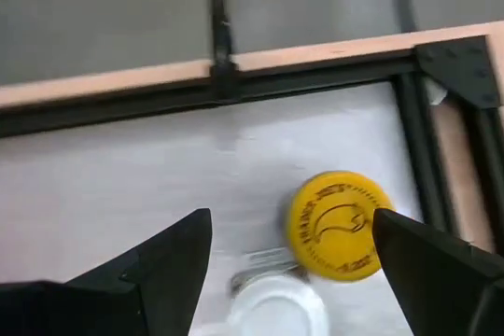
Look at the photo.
Question: what move, relative to the hand itself, reaches the white-lidded jar at (273,308)
Answer: left by 0.003 metres; down by 0.127 metres; forward by 0.085 metres

